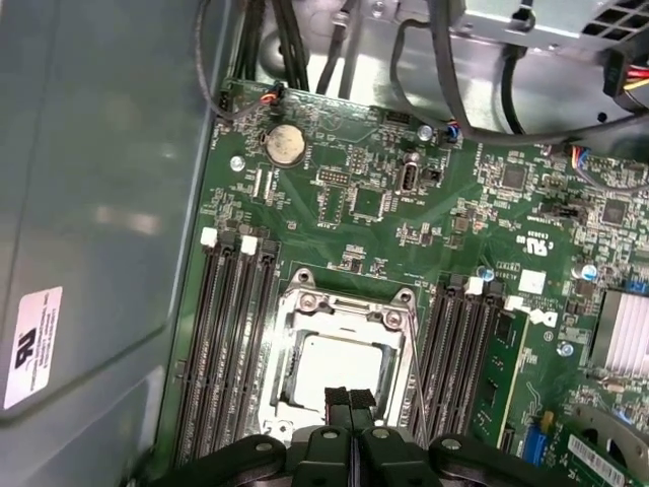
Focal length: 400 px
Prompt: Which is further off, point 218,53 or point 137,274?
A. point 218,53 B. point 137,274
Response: A

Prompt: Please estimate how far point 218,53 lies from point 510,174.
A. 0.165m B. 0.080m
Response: A

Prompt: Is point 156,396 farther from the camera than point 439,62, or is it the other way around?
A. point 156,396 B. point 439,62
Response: A

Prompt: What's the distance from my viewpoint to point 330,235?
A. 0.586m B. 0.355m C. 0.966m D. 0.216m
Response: D

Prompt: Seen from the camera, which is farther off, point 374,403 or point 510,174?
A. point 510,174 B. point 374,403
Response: A

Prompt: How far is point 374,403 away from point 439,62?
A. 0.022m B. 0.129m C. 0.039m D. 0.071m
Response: B

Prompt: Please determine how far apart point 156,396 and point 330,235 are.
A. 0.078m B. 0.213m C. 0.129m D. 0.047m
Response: C

